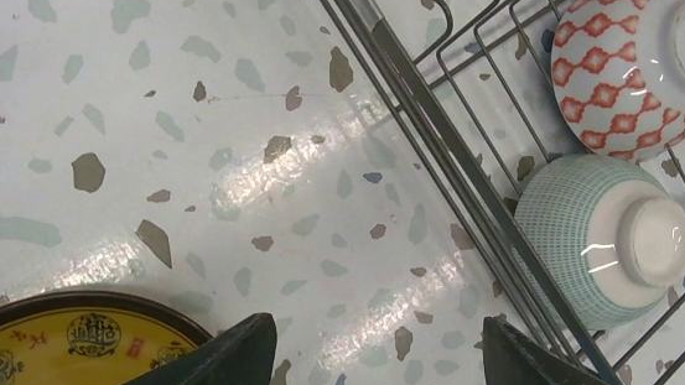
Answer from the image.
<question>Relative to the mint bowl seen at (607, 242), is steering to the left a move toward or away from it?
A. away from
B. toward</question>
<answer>A</answer>
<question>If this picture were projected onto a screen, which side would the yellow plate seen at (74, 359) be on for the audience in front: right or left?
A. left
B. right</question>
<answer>A</answer>
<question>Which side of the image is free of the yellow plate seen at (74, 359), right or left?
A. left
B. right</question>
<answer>B</answer>
